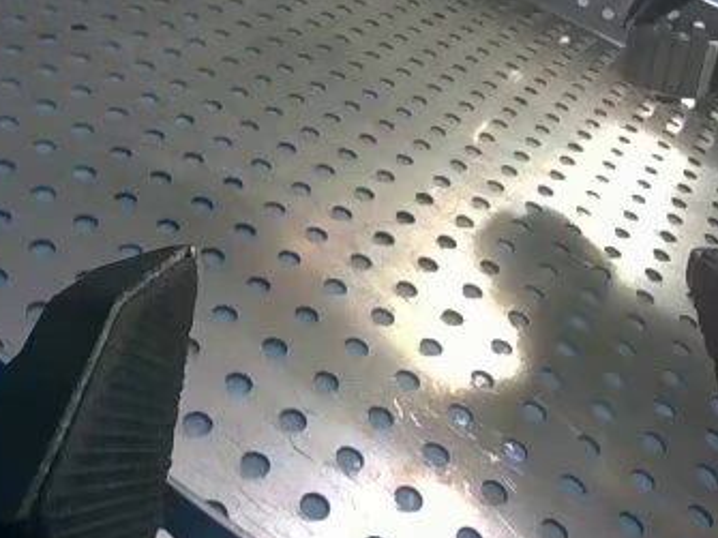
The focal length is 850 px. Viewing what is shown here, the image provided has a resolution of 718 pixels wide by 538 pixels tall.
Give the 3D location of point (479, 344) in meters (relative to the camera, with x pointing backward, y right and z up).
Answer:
(-0.230, 0.032, -0.020)

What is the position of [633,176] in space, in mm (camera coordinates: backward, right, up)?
(-334, 109, 37)

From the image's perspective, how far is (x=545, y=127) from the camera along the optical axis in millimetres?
344

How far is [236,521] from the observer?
0.553 ft

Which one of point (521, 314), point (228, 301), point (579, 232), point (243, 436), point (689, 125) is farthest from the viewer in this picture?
point (689, 125)

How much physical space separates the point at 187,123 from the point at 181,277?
0.178 metres

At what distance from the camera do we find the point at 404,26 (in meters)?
0.376

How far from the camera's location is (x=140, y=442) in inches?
3.21

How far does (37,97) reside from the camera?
0.810 feet

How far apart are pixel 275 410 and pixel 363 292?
1.99 inches

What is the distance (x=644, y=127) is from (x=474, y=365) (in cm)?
20.0

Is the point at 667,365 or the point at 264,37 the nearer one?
the point at 667,365

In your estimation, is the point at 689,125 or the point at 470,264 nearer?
the point at 470,264

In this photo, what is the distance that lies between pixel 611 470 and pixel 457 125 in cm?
15.4

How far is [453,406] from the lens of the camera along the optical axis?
211 mm

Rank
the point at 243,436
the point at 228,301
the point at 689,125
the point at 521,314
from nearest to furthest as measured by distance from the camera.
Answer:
the point at 243,436 → the point at 228,301 → the point at 521,314 → the point at 689,125

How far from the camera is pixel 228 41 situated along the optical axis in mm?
312

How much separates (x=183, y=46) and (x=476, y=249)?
0.431 ft

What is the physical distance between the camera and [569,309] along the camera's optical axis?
0.254 metres

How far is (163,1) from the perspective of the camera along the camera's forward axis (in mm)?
323

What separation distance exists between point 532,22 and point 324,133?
0.201 meters

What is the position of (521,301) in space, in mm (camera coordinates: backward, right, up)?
(-251, 48, -9)

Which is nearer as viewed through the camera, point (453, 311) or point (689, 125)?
point (453, 311)
